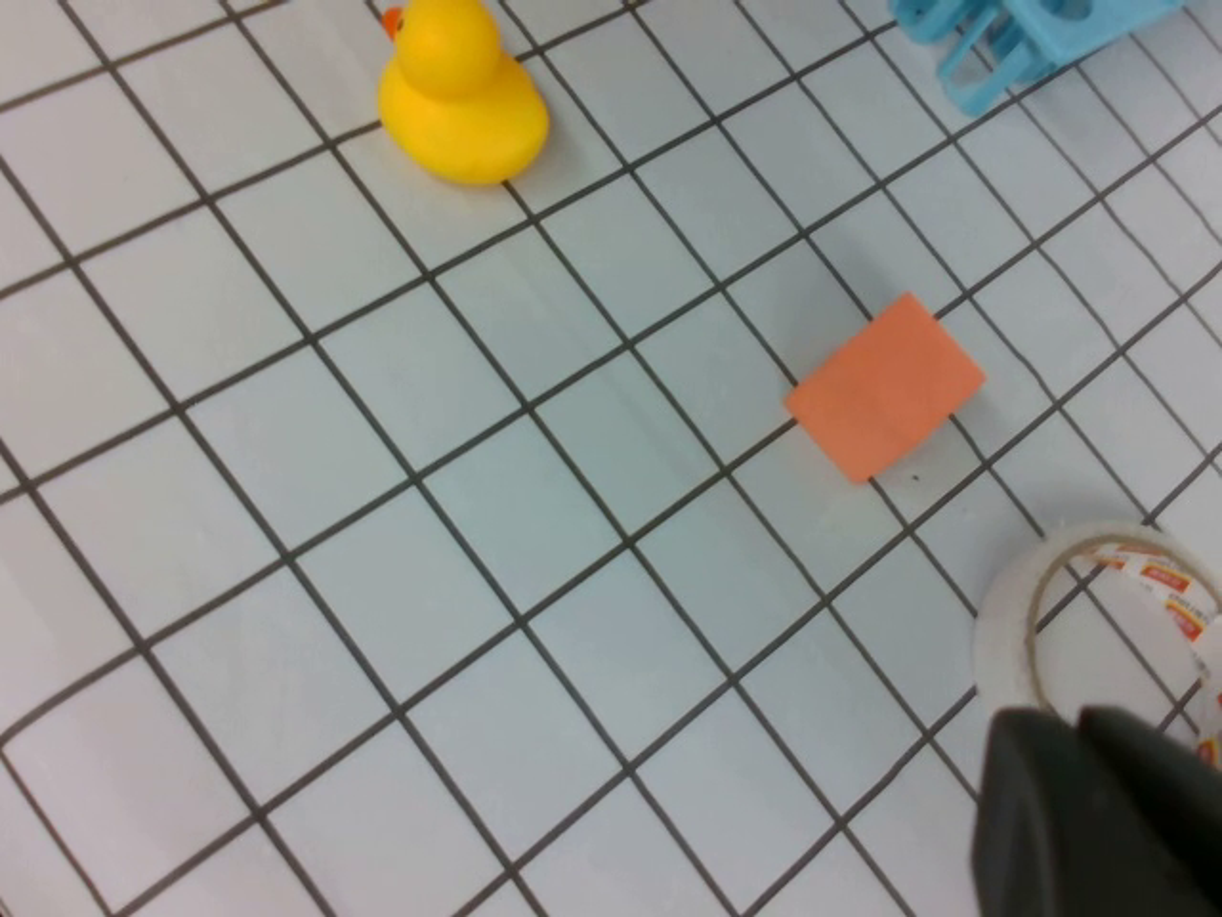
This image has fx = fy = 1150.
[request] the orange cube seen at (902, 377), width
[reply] 4.9 cm.
